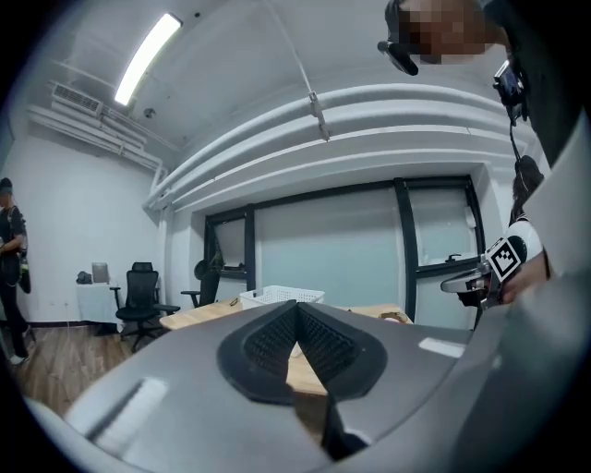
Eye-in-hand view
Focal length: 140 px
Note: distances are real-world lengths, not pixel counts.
From point (x=201, y=134), how far is point (x=391, y=187)?
311.6 centimetres
In this picture, how far from the camera is point (x=389, y=263)?
117.6 centimetres
When you look at this photo, can you tell me which of the two, point (x=201, y=134) or point (x=365, y=187), is positioned farther away from the camera that took it?
point (x=201, y=134)
